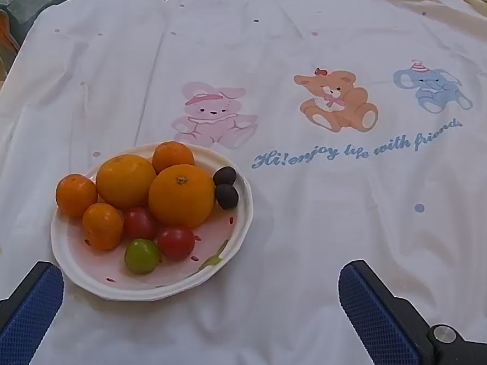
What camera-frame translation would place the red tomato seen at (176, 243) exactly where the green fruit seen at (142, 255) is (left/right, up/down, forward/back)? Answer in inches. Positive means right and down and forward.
[-1.1, +0.4, -0.2]
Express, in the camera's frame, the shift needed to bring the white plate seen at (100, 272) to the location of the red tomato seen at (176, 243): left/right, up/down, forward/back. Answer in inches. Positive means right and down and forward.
[+2.8, -1.2, +0.0]
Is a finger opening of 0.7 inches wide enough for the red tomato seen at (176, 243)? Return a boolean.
false
